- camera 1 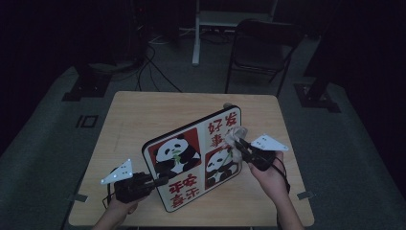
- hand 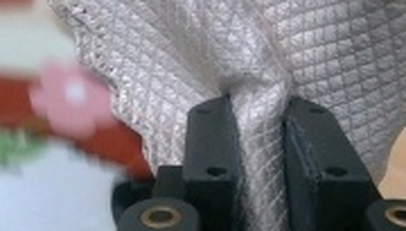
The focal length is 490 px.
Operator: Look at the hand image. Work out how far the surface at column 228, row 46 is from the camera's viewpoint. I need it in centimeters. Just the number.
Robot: 9.9
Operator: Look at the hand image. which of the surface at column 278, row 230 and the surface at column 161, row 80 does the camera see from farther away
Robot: surface at column 161, row 80
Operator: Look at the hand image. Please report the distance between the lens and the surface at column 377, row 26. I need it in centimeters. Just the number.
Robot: 9.7
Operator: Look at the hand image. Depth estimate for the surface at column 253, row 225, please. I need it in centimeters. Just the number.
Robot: 9.1
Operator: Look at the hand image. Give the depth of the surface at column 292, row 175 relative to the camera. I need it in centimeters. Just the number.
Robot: 9.0
